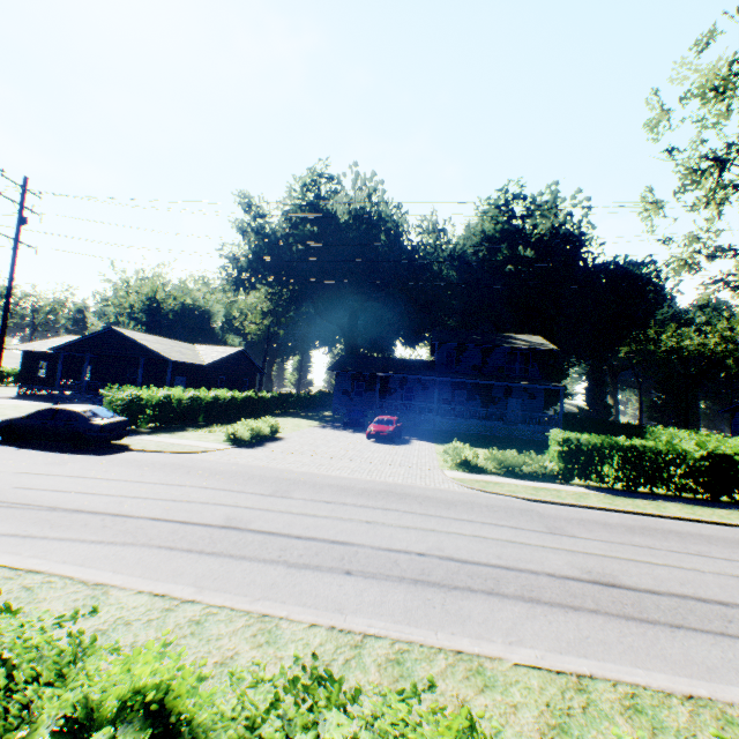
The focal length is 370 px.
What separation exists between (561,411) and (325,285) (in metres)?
30.3

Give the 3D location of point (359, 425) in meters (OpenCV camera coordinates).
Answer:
(-0.84, 4.81, 31.75)

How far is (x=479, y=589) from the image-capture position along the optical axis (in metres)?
6.65

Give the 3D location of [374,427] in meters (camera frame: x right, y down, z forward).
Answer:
(0.35, 3.97, 25.16)

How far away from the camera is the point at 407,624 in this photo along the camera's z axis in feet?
18.0

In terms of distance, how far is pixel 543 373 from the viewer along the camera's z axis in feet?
115

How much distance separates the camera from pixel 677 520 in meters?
12.4

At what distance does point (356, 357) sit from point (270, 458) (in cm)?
2642

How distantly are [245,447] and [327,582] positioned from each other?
13369 millimetres

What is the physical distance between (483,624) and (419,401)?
30.9m

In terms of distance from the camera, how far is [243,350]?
39.2m

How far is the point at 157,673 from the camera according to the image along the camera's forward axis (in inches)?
84.7

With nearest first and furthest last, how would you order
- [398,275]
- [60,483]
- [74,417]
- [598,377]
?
[60,483] → [74,417] → [398,275] → [598,377]

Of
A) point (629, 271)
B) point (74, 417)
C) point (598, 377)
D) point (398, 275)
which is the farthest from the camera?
point (598, 377)

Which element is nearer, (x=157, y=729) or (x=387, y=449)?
(x=157, y=729)

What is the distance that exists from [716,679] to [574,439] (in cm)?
1220

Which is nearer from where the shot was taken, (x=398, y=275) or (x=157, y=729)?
(x=157, y=729)

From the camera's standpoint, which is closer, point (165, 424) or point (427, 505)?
point (427, 505)

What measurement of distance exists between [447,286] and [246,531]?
56.1 m

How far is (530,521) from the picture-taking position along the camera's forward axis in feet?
35.3

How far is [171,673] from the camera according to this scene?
2.00m

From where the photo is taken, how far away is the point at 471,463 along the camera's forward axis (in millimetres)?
17297

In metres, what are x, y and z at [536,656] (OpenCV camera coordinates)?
(2.26, 3.89, 5.02)
